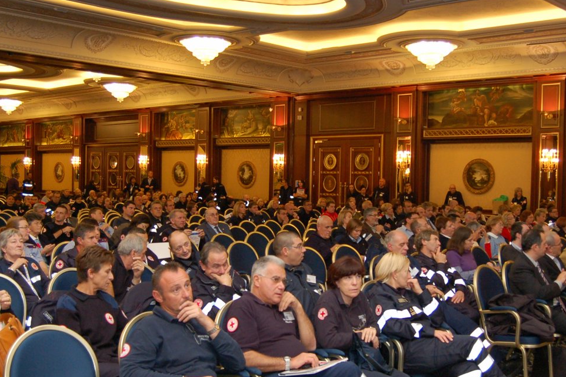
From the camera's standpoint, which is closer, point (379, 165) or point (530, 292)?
point (530, 292)

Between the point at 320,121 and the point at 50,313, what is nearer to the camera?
the point at 50,313

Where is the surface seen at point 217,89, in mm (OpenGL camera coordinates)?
(-1965, 2979, -19772)

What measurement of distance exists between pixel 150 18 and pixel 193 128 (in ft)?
33.8

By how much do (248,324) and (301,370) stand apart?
44cm

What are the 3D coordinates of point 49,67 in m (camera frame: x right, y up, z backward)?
(-6.11, 3.17, -17.42)

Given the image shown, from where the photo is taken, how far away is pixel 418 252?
19.8 feet

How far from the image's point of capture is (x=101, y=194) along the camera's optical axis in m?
18.7

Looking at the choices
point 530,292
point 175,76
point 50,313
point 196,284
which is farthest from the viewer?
point 175,76

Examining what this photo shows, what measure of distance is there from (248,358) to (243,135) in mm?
17937

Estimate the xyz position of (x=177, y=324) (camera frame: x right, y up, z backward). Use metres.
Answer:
(-0.55, -0.71, -3.42)

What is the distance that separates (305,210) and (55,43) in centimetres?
637

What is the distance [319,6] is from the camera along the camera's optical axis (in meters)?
12.4

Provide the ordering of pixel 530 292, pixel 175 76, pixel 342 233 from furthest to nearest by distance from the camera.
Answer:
pixel 175 76 → pixel 342 233 → pixel 530 292

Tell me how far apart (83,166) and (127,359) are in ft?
78.8

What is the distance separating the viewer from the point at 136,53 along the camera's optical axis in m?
15.6

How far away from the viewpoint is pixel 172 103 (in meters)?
22.7

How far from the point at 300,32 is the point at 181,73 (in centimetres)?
331

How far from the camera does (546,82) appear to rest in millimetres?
15085

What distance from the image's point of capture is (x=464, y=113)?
16.7m

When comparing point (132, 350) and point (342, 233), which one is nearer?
point (132, 350)

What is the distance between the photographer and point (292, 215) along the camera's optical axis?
12751mm

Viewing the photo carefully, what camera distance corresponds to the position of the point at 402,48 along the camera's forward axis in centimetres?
1441
